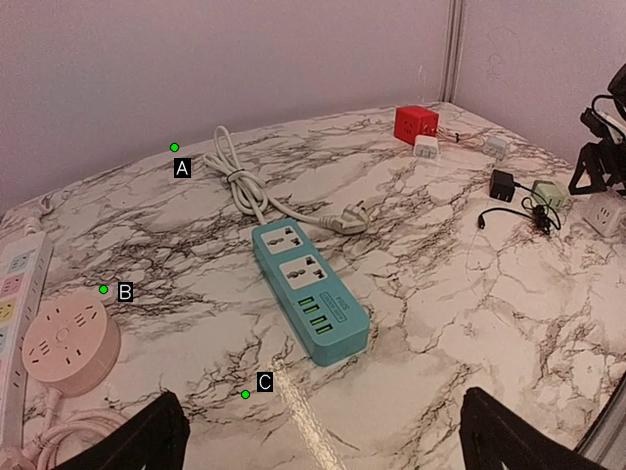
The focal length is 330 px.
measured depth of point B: 310 millimeters
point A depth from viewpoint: 610 millimeters
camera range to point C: 231 millimeters
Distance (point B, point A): 390 millimeters
